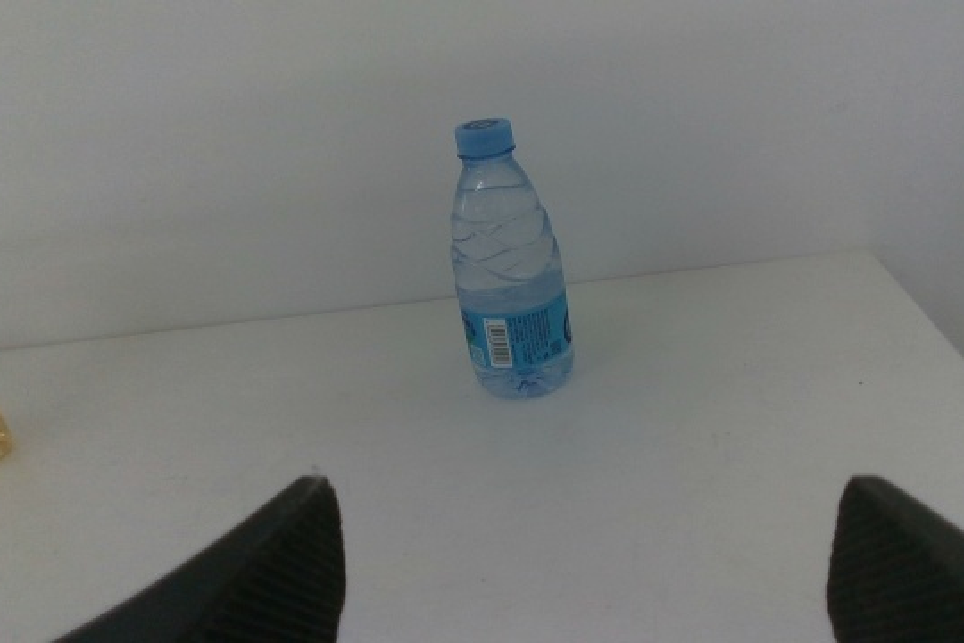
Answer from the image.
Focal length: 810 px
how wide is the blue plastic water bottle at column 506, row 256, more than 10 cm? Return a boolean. false
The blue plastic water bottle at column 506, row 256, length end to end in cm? 16.4
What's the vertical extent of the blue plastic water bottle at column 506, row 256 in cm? 15.9
